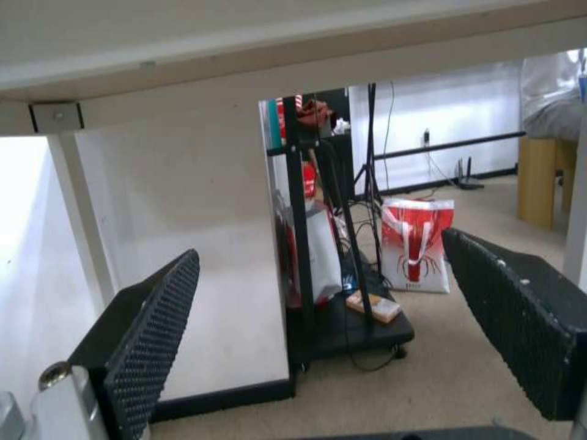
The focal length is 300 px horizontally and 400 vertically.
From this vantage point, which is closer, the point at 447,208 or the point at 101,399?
the point at 101,399

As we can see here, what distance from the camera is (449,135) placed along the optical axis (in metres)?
2.928

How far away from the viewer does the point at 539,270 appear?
83mm

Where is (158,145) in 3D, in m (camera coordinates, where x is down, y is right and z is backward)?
(-0.154, -0.355, -0.767)

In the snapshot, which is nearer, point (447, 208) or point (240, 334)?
point (240, 334)

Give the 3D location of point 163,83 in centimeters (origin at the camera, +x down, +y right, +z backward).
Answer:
(-21.6, -26.9, -60.0)

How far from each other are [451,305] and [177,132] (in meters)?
1.142

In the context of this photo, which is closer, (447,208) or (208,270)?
(208,270)

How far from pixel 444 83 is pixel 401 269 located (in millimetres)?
2112

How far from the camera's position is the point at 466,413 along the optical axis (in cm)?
79.5

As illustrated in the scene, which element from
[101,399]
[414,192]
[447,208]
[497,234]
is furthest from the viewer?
[414,192]

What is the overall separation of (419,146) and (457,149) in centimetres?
35.0

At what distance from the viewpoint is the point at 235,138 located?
0.775 m

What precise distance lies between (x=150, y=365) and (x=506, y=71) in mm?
3574

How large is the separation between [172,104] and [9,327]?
73.2 cm

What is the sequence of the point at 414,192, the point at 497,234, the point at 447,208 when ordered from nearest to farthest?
the point at 447,208, the point at 497,234, the point at 414,192

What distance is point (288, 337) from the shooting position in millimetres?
1041

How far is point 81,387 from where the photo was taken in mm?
66

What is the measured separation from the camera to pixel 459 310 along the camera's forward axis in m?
1.191

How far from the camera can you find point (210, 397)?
0.918 meters

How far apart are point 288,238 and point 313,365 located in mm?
355

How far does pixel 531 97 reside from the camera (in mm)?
1771

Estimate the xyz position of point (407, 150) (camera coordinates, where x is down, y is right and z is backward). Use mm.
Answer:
(-509, 1020, -2723)
